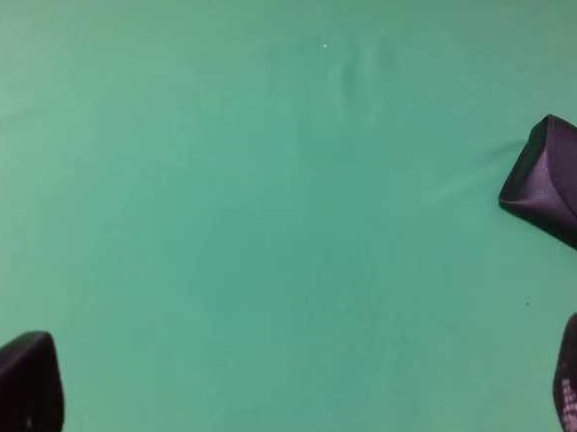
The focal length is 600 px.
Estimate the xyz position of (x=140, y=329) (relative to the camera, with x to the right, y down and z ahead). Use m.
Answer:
(-0.095, 0.073, 0.387)

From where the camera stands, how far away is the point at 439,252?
1.349 feet

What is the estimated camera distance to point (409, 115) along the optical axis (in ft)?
1.503

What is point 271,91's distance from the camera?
468mm

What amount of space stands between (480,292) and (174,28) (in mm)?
316

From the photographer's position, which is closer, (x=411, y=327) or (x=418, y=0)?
(x=411, y=327)

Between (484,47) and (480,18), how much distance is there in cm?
3.2

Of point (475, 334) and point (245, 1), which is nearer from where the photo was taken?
point (475, 334)

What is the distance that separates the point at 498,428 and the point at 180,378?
0.195 meters

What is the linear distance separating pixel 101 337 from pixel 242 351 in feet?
0.298

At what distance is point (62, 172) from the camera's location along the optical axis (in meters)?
0.433

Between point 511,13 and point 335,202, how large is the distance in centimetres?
23.2

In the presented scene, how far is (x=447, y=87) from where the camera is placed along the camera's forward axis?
0.470 metres

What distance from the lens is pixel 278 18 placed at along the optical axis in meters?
0.502

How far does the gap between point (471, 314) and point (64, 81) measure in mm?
346

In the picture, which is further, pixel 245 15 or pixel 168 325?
pixel 245 15

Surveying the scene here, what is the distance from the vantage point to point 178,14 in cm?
50.2

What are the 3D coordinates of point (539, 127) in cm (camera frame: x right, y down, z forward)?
(17.2, -6.1, 41.9)

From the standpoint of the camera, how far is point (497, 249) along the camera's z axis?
0.412m

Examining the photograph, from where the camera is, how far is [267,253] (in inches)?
16.13

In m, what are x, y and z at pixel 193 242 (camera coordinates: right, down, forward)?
(-0.065, 0.018, 0.413)
